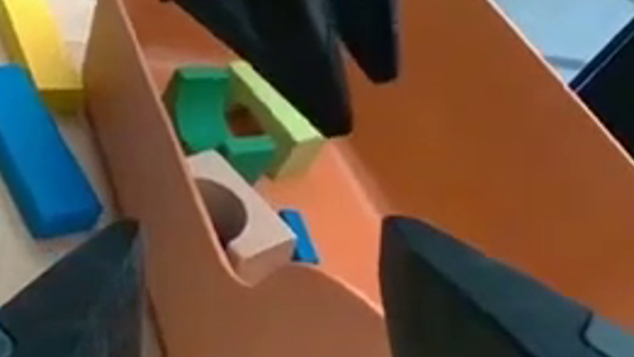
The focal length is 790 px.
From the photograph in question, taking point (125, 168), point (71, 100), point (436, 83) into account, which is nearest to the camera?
point (125, 168)

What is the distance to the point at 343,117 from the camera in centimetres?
25.7

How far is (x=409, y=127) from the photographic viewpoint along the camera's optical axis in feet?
1.39

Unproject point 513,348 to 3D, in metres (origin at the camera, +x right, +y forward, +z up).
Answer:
(0.017, 0.074, -0.015)

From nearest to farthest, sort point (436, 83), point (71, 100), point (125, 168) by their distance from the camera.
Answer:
1. point (125, 168)
2. point (71, 100)
3. point (436, 83)

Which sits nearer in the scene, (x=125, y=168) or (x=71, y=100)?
(x=125, y=168)

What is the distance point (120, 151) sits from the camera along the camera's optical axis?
1.049 ft

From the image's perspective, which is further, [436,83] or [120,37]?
[436,83]

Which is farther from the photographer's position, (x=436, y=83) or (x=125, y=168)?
(x=436, y=83)

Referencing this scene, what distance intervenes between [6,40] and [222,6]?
7.21 inches

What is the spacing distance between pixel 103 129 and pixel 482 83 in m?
0.18

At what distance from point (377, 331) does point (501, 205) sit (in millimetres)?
173

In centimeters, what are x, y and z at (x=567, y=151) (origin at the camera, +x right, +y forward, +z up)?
(10.5, 36.1, 1.3)

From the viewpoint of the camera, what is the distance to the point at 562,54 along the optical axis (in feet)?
9.49

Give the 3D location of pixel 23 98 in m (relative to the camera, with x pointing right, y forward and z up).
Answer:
(-0.132, 0.335, 0.036)

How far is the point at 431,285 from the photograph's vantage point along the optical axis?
90mm

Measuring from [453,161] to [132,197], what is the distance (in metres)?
0.17

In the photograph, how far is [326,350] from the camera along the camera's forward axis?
0.762ft

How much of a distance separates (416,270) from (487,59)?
0.32 meters

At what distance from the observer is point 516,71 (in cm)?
38.2

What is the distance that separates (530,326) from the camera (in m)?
0.08

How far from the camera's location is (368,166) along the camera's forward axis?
43.8cm

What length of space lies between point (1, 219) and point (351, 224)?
0.18m
